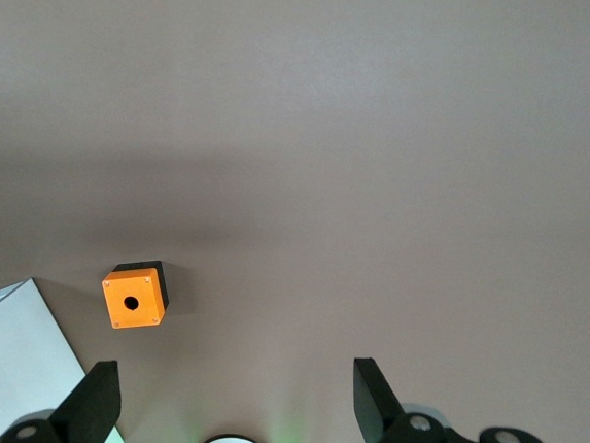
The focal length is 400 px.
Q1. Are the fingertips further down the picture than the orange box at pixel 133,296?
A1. yes

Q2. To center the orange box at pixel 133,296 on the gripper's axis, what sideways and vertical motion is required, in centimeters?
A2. 17.1 to the left, then 9.6 down

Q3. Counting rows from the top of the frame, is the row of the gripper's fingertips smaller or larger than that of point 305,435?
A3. smaller

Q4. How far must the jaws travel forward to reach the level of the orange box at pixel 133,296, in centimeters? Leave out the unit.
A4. 39.9

